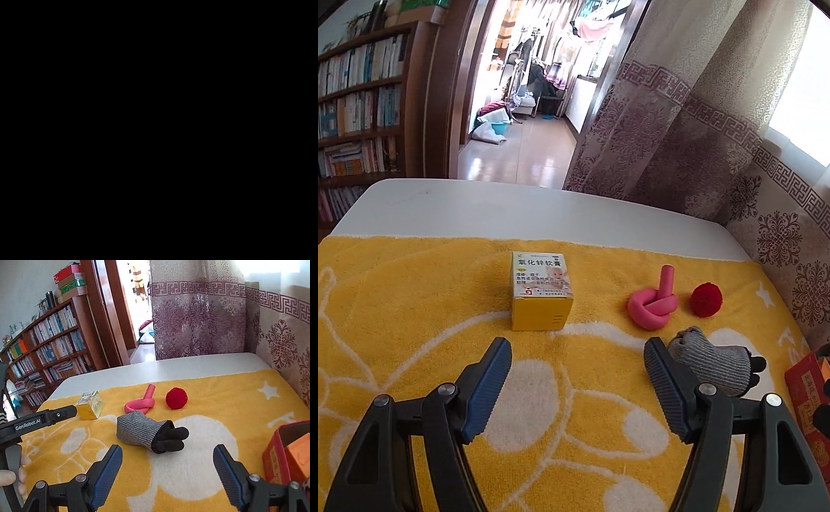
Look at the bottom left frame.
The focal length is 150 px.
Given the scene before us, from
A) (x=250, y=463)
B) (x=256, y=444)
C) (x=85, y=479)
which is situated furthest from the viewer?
(x=256, y=444)

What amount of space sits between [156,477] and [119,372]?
0.391 metres

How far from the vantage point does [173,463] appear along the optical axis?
0.201 m

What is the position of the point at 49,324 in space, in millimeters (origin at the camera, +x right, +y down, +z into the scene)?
(-1049, -647, 1166)

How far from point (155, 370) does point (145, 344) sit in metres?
2.458

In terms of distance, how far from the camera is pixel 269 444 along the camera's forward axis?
15.3 centimetres

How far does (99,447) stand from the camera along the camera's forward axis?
252mm

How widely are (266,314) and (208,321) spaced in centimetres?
22.7

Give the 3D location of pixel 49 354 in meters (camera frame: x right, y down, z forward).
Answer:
(-1.145, -0.374, 1.353)

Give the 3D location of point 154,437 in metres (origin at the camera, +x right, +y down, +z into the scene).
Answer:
(-0.001, 0.067, 0.196)

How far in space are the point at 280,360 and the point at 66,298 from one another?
4.903ft

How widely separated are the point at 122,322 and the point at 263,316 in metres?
2.271

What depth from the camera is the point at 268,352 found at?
14.39 inches

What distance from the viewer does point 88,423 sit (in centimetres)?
31.1

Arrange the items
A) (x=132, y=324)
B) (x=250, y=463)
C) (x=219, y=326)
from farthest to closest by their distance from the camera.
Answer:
(x=132, y=324)
(x=219, y=326)
(x=250, y=463)

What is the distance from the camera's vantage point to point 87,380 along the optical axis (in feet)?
1.708

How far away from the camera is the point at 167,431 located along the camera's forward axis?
208 millimetres

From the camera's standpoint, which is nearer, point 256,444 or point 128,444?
point 256,444

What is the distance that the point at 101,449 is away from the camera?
246 mm

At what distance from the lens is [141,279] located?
3.402 metres

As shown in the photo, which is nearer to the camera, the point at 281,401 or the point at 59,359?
the point at 281,401

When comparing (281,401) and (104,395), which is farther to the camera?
(104,395)

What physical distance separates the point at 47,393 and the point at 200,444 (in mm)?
2018
